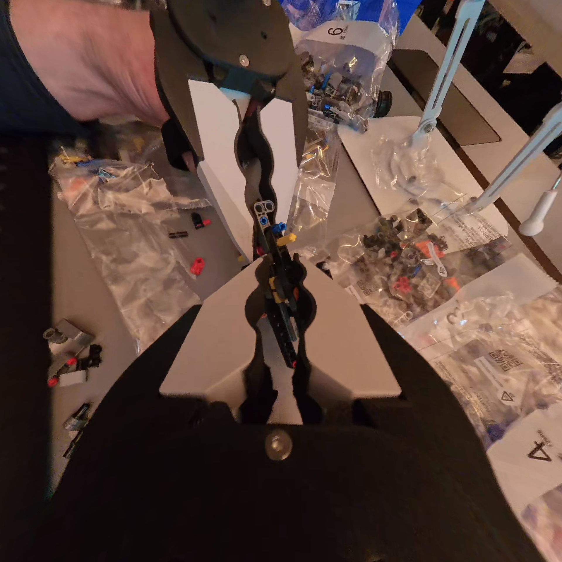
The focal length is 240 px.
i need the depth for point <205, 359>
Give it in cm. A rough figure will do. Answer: 7 centimeters
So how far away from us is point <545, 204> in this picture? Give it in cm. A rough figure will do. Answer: 14 centimeters
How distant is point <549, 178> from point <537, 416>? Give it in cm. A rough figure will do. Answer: 38 centimeters
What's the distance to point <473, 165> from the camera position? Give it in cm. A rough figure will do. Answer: 34 centimeters
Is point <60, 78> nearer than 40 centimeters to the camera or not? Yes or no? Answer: yes
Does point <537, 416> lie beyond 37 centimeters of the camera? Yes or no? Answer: no
